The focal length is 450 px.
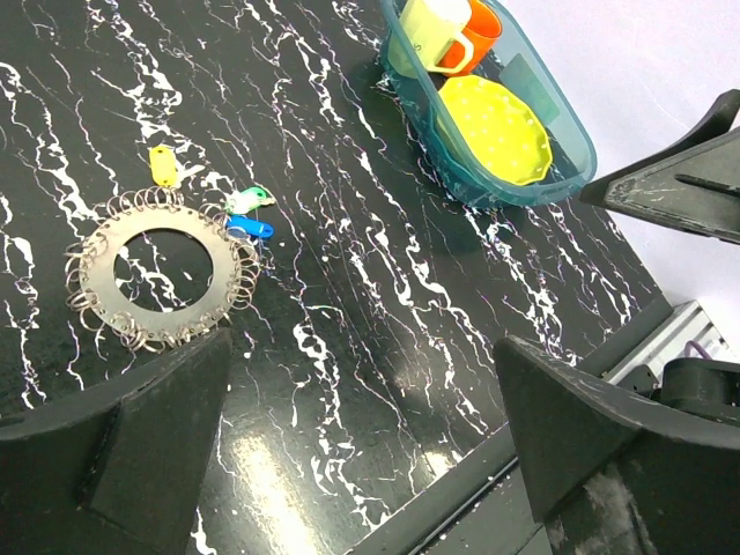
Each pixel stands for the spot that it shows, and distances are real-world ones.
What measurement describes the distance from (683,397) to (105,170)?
0.626 meters

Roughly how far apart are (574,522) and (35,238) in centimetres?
45.9

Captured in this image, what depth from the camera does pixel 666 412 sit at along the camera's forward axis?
8.1 cm

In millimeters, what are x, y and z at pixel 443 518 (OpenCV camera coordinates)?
(71, 234, 441)

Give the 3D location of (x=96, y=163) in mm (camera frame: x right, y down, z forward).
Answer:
(-270, -116, 438)

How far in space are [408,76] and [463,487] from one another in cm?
52.3

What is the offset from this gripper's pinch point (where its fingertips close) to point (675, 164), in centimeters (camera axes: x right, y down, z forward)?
(16.7, -8.3, 9.3)

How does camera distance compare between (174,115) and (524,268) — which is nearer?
(174,115)

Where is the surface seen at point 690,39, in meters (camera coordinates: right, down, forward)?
(0.446, -0.338, 0.624)

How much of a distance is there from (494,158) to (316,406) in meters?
0.424

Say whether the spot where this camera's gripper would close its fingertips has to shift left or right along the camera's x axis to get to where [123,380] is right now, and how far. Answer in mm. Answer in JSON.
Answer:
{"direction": "left", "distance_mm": 52}

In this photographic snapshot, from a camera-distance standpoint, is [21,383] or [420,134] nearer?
[21,383]

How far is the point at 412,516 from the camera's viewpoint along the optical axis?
0.429 metres

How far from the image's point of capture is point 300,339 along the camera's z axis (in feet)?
1.479

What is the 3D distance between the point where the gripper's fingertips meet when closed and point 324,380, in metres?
0.308

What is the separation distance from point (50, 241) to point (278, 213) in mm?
212

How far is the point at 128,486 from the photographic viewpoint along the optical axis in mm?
87

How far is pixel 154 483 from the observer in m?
0.097

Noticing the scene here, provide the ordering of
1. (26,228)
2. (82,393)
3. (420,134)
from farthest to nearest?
(420,134), (26,228), (82,393)

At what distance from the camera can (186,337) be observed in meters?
0.406

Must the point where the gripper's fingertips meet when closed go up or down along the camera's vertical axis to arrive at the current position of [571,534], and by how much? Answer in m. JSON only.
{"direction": "down", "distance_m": 0.033}

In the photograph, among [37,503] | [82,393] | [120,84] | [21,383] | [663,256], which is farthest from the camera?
[663,256]

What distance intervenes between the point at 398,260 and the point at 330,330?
126 mm

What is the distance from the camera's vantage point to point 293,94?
0.574 meters

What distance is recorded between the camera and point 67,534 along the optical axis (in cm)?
7.3

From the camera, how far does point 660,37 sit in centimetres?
64.9

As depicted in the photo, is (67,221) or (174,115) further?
(174,115)
